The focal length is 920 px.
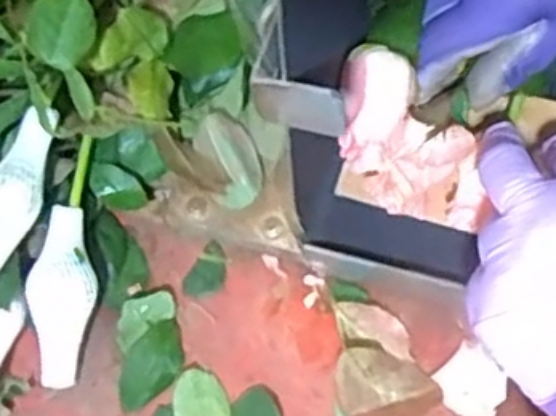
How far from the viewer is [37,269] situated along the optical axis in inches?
16.97

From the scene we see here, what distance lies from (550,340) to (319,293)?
14.1cm

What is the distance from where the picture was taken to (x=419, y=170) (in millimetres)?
400

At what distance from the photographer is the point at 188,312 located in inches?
17.68

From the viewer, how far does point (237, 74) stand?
46.0 cm

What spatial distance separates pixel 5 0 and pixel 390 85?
0.628ft

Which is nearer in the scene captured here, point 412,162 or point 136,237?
point 412,162

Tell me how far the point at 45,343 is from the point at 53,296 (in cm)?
2.2

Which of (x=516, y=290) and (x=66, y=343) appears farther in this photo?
(x=66, y=343)

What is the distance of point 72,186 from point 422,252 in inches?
6.63

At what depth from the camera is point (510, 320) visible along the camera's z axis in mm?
338

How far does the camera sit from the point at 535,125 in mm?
444

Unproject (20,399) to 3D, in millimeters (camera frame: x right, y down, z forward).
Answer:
(-121, 90, 439)

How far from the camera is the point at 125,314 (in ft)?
1.48

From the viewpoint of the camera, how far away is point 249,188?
439 millimetres

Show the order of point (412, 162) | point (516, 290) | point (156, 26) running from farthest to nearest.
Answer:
1. point (156, 26)
2. point (412, 162)
3. point (516, 290)

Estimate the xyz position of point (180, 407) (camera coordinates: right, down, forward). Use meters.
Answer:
(-0.045, 0.092, 0.429)

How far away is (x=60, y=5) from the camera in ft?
1.33

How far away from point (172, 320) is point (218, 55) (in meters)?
0.13

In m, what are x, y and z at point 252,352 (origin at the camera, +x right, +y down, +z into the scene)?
(-0.012, 0.069, 0.441)

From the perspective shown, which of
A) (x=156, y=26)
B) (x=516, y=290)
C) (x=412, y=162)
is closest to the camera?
(x=516, y=290)

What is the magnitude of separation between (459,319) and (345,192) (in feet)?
0.27
